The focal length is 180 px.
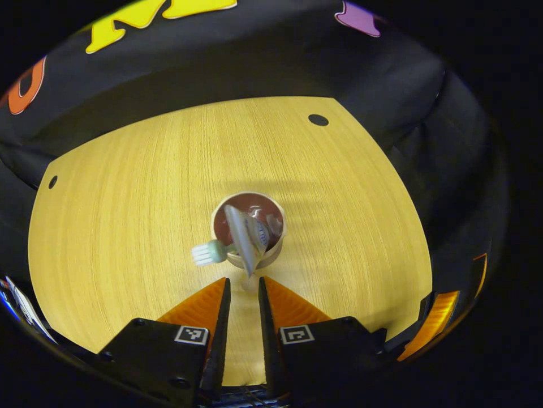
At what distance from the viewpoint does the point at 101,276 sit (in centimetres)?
19.4

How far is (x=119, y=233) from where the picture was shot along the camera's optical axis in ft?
0.776

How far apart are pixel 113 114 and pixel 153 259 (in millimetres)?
421

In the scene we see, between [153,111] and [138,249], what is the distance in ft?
1.192

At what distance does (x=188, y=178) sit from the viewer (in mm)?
295

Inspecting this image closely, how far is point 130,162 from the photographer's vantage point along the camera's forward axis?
0.296m

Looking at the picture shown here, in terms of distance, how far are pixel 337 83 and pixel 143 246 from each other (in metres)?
0.616

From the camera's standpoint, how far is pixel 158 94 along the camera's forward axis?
28.7 cm

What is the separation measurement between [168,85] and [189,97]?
0.218 ft

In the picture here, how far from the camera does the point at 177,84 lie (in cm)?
28.6

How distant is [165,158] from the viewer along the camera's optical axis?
1.007 feet

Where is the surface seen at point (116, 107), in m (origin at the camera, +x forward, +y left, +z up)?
(0.259, 0.368, 0.282)

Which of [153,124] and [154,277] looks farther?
[153,124]

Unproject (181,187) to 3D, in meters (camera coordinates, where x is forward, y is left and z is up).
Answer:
(0.286, 0.155, 0.034)

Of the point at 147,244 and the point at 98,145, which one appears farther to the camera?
the point at 98,145

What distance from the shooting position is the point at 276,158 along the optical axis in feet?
1.081

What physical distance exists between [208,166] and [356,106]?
1.571ft

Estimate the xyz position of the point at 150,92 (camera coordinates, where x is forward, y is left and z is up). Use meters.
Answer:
(0.275, 0.268, 0.305)

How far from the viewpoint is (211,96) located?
340 mm

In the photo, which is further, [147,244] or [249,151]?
[249,151]

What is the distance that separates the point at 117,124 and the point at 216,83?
0.931 ft
